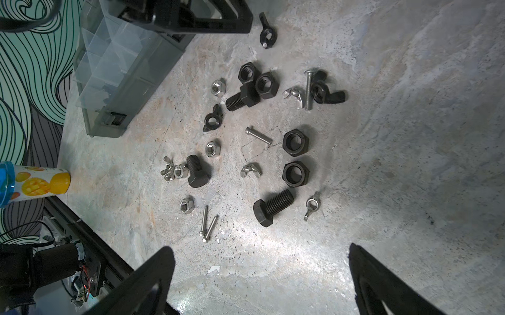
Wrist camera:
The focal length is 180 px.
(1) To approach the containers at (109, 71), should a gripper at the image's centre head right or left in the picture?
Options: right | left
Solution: left
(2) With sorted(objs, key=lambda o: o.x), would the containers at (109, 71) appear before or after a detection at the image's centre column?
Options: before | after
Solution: before
